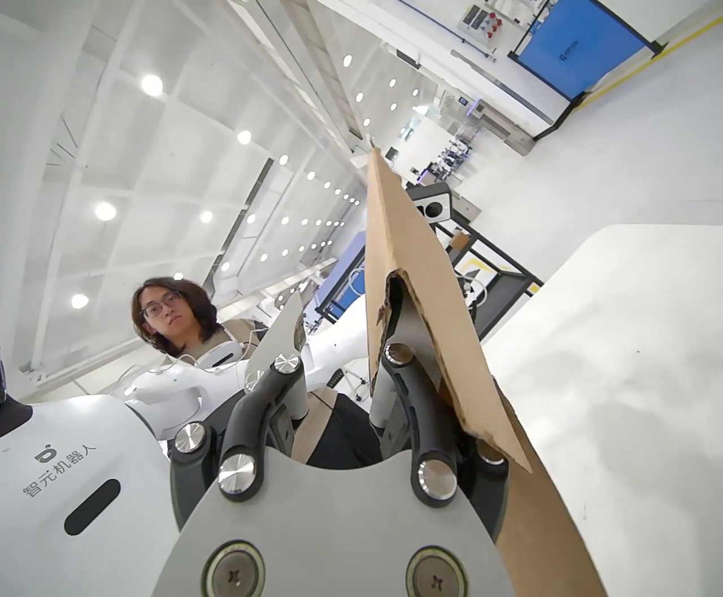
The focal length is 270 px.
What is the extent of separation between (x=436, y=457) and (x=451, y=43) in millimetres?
4634

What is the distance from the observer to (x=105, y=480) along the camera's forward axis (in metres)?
0.308

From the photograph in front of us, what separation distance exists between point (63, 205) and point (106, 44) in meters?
1.502

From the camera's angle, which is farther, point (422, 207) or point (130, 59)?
point (130, 59)

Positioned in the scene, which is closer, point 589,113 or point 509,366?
point 509,366

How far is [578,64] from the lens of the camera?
8.590ft

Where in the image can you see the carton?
(406, 249)

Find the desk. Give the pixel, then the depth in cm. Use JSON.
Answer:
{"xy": [632, 340], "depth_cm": 31.0}

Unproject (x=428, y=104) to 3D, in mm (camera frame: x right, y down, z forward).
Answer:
(1572, -3507, 4791)

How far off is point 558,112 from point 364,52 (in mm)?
3039

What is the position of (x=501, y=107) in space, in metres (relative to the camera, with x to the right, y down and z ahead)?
(2.238, -2.649, 3.574)

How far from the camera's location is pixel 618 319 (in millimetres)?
346

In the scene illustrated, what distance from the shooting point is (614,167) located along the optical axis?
1742 mm

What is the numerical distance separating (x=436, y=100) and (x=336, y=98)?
184.8cm

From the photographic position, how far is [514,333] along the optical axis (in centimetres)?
54.6

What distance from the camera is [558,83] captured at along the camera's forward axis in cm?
298.5

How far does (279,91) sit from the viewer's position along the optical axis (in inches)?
147.70

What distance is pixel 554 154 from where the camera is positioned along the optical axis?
116.18 inches

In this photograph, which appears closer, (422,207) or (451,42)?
(422,207)
